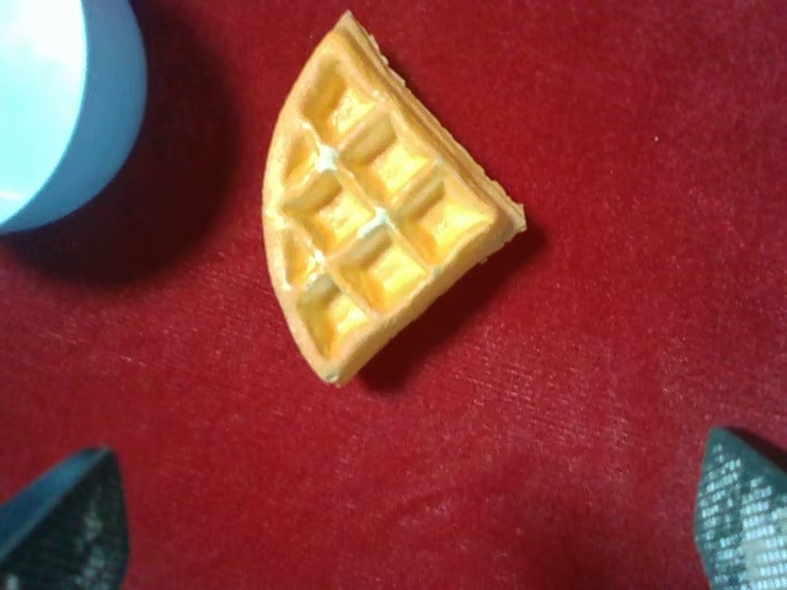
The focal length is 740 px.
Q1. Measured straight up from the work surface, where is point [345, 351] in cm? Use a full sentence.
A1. Relative to the work surface, the height of point [345, 351] is 3.6 centimetres.

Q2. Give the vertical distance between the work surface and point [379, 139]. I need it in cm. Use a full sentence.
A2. Point [379, 139] is 3.0 centimetres above the work surface.

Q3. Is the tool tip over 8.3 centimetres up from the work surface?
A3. yep

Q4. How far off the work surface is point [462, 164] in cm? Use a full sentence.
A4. Relative to the work surface, the height of point [462, 164] is 2.6 centimetres.

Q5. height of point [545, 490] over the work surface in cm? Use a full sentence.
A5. Relative to the work surface, the height of point [545, 490] is 0.0 centimetres.

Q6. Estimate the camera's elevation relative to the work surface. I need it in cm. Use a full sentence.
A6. The camera is 25.6 centimetres above the work surface.

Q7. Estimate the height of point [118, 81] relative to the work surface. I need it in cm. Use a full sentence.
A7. Measured up from the work surface, point [118, 81] is at 3.6 centimetres.

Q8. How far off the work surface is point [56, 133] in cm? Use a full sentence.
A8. Point [56, 133] is 5.3 centimetres above the work surface.

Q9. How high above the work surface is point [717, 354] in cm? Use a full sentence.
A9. Point [717, 354] is 0.0 centimetres above the work surface.

